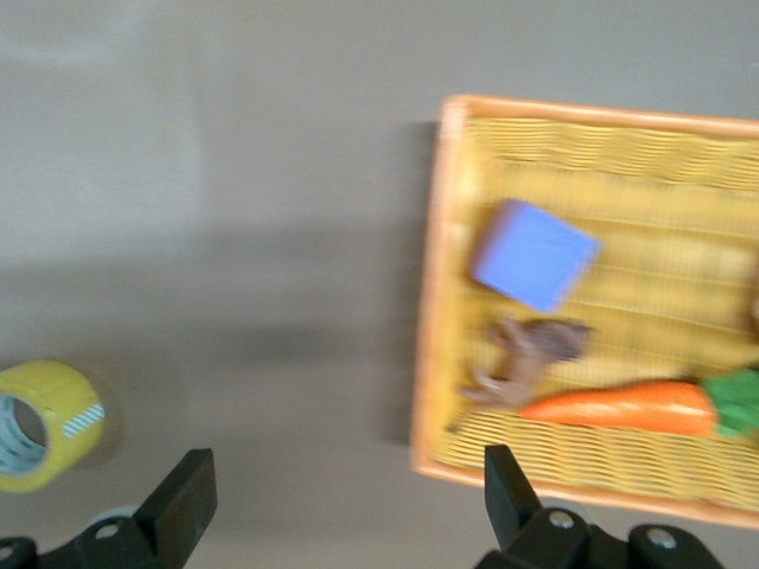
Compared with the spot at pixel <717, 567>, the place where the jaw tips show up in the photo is higher.
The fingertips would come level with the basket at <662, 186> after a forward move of 21.4 centimetres.
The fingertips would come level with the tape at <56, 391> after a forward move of 23.9 centimetres.
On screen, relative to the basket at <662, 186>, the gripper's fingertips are lower.
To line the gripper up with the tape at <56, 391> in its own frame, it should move 27.8 centimetres to the left and 6.2 centimetres down.
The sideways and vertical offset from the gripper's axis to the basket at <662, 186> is 23.8 centimetres to the right and 11.6 centimetres up.
